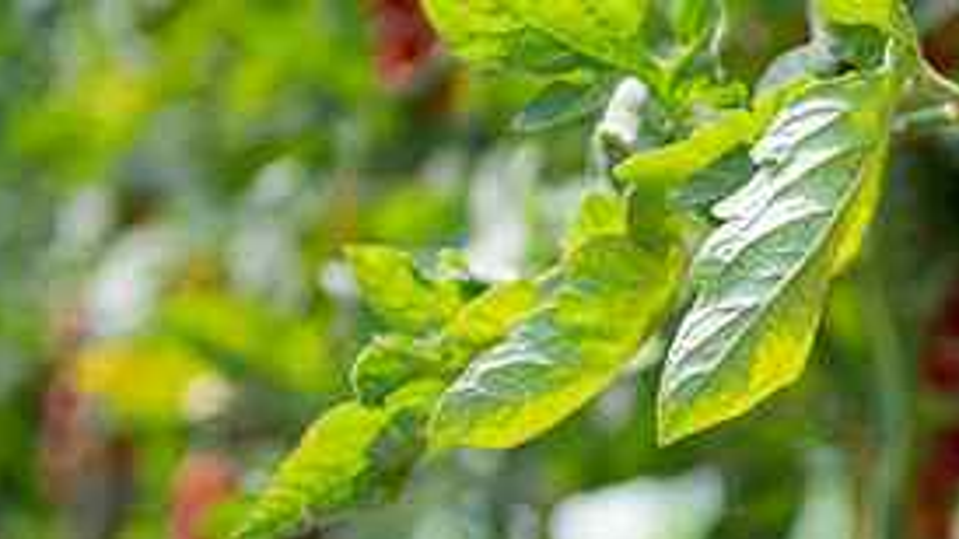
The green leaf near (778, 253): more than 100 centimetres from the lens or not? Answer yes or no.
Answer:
No.
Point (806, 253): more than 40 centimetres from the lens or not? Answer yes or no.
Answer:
Yes.
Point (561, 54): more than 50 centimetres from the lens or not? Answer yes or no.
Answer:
Yes.
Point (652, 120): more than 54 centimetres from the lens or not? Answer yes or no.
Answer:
Yes.
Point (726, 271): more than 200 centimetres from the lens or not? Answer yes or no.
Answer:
No.
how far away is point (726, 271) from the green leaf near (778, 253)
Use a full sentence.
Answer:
Measured point to point, the green leaf near (778, 253) and point (726, 271) are 1.1 centimetres apart.
